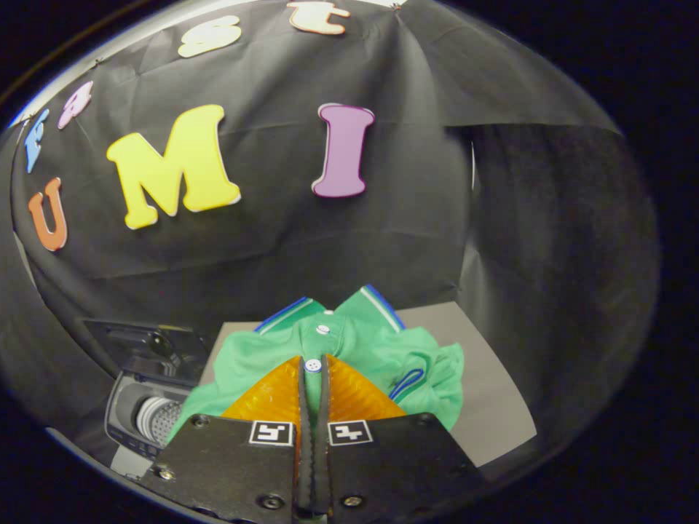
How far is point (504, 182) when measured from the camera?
0.453m

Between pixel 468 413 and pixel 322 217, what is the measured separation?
550mm

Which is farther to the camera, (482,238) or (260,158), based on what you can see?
(482,238)

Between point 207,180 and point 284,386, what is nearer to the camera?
point 284,386

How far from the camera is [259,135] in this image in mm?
440

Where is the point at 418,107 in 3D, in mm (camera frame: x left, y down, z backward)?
(-203, -465, -466)

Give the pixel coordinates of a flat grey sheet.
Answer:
(492,408)

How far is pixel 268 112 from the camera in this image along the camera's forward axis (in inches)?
16.35

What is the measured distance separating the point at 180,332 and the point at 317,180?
47.3cm

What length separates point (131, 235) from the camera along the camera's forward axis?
1.466ft

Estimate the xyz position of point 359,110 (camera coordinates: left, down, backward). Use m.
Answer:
(-0.041, -0.428, -0.460)

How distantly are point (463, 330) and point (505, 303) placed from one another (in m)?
0.358

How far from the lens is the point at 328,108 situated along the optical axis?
0.444m

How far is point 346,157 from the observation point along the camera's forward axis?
0.515 m

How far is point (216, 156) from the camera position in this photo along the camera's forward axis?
0.432m

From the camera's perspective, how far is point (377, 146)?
51.6 centimetres

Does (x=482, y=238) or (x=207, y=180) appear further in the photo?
(x=482, y=238)

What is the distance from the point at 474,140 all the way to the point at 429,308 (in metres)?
0.532
